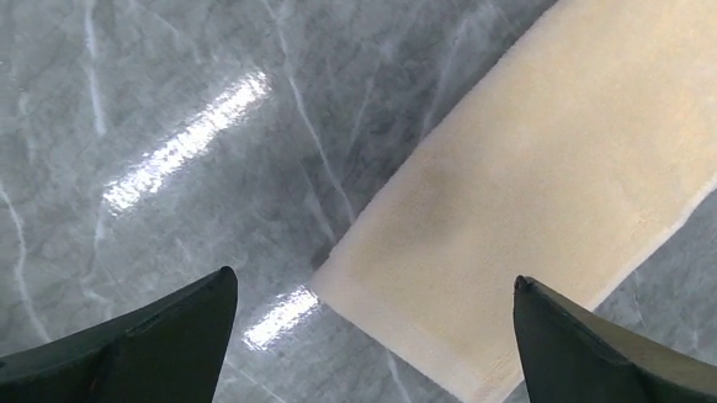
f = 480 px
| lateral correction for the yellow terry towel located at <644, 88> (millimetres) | 123 right |
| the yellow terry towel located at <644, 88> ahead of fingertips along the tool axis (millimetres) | 113 |
